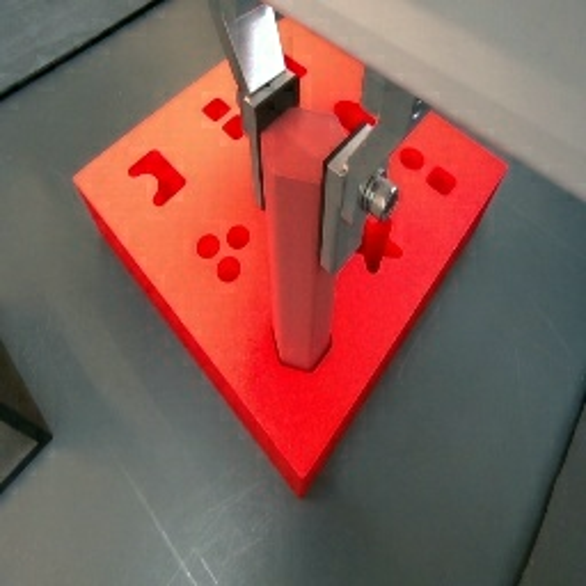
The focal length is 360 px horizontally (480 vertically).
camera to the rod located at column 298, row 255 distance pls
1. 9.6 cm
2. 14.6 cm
2. 14.6 cm
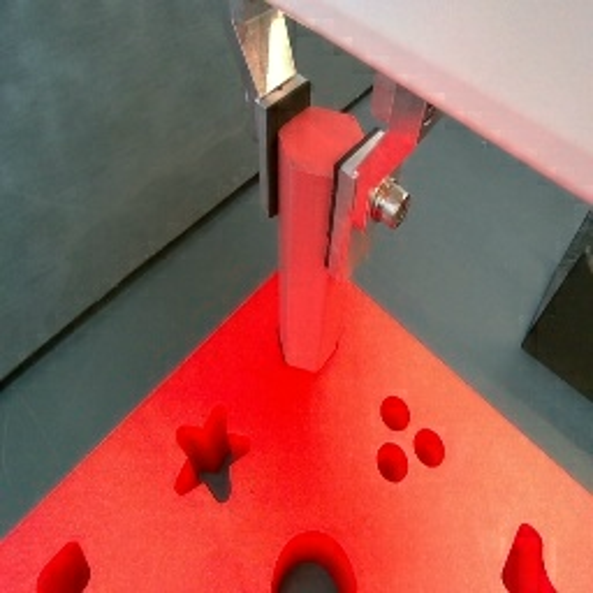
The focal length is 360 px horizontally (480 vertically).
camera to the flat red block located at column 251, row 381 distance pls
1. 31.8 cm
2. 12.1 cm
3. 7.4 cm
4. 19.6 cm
4. 19.6 cm
